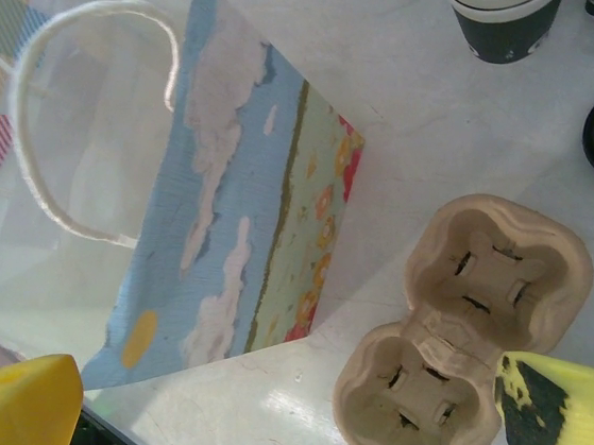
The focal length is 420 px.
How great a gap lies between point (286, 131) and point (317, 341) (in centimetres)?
22.7

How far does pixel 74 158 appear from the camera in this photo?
0.278 meters

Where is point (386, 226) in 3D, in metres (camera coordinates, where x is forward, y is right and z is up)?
(0.407, 0.086, -0.004)

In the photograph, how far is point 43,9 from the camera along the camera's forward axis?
0.648 metres

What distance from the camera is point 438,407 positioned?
0.327 metres

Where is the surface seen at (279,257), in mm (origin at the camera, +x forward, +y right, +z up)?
(326, -13, -27)

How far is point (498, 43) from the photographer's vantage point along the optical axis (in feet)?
1.084

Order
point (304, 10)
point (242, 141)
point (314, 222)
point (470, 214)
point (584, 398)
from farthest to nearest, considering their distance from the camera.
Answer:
point (304, 10)
point (314, 222)
point (470, 214)
point (242, 141)
point (584, 398)

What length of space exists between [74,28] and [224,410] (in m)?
0.391

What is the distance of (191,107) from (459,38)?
1.025 ft

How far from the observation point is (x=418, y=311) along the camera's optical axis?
0.310 meters

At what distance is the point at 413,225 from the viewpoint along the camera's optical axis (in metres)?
0.395

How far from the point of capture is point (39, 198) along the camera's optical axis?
12.5cm

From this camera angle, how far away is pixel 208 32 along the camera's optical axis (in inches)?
7.88

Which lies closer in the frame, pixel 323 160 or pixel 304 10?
pixel 323 160

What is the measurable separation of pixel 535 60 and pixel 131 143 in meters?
0.349

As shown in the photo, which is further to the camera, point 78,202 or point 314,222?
point 314,222

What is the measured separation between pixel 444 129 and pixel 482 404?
23.7 cm

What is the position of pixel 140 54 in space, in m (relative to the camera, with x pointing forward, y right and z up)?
(0.297, -0.114, 0.122)

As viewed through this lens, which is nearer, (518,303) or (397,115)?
(518,303)

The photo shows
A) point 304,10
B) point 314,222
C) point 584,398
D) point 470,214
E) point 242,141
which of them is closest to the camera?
point 584,398

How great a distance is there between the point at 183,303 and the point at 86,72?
6.47 inches

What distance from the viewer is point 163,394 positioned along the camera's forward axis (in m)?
0.496
